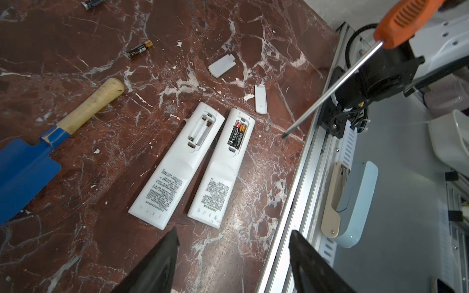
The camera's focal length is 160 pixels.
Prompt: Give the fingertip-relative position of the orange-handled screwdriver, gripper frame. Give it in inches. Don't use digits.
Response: Five inches right; four inches up; three inches forward.

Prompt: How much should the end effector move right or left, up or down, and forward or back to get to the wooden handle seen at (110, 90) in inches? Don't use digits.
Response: Seven inches left; two inches up; seven inches forward.

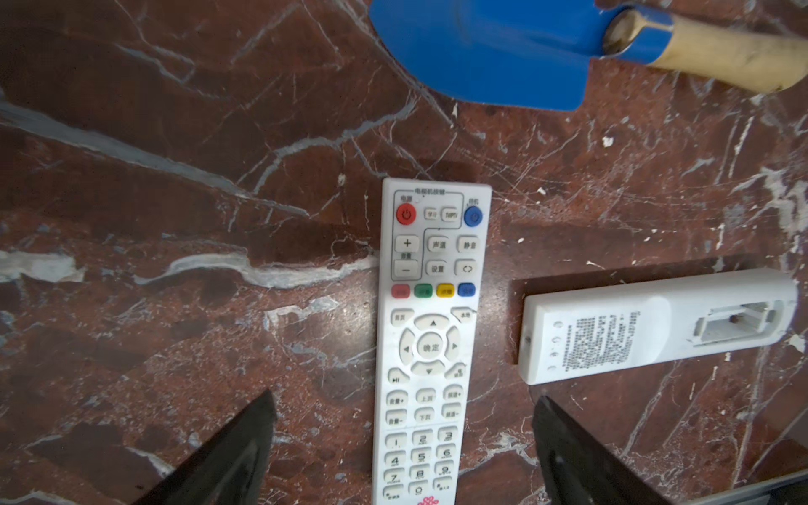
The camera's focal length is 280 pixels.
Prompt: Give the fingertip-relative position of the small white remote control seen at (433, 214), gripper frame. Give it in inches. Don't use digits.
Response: One inch right; two inches up; two inches forward.

